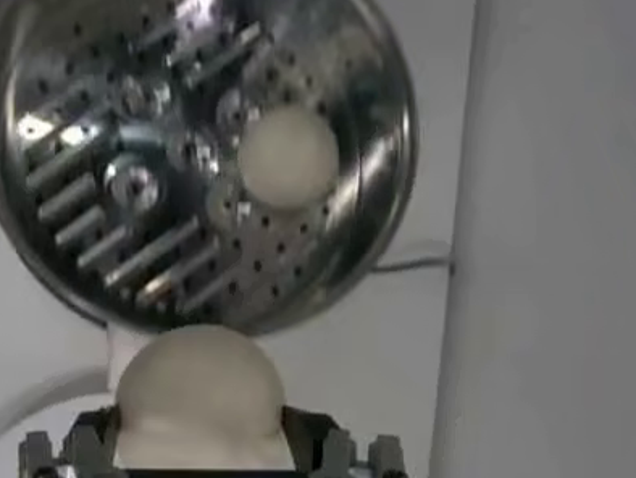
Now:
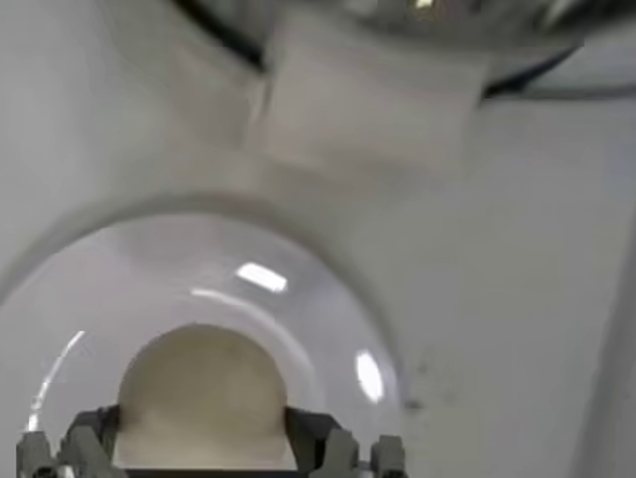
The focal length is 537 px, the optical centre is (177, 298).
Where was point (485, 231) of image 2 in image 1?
[330, 370]
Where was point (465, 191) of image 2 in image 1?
[311, 342]
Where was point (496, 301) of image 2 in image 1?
[346, 422]
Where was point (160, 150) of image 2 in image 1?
[78, 342]
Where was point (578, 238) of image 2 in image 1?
[402, 366]
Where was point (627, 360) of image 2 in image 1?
[447, 458]
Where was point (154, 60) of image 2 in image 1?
hidden
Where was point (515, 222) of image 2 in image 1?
[352, 360]
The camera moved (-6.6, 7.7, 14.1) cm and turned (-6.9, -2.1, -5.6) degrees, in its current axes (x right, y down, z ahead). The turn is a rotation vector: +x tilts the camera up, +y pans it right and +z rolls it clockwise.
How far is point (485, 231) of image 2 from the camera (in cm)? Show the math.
In image 1: (330, 370)
Lens distortion: small
Corrected for the turn = (330, 370) rotated by (6.9, 2.1, 5.6) degrees = (345, 321)
Parallax in x = 345 - 485 = -140 px
Pixels from centre = 345 - 177 = 168 px
Depth = (focal length × move right - pixels from centre × move ahead) / parallax = (537 × (-6.6) - 168 × 14.1) / (-140) = (-3544.2 - 2368.8) / (-140) = -5913 / (-140) = 42.2 cm
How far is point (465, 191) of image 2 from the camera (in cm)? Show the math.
In image 1: (311, 342)
Lens distortion: small
Corrected for the turn = (311, 342) rotated by (6.9, 2.1, 5.6) degrees = (330, 291)
Parallax in x = 330 - 465 = -135 px
Pixels from centre = 330 - 177 = 153 px
Depth = (focal length × move right - pixels from centre × move ahead) / parallax = (537 × (-6.6) - 153 × 14.1) / (-135) = (-3544.2 - 2157.3) / (-135) = -5701.5 / (-135) = 42.2 cm
